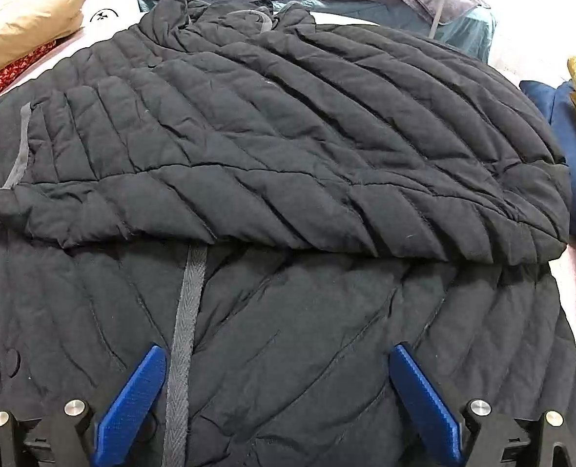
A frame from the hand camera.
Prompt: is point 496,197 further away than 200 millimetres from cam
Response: No.

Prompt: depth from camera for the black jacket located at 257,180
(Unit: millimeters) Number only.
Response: 121

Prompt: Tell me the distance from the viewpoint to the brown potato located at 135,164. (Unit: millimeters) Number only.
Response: Not in view.

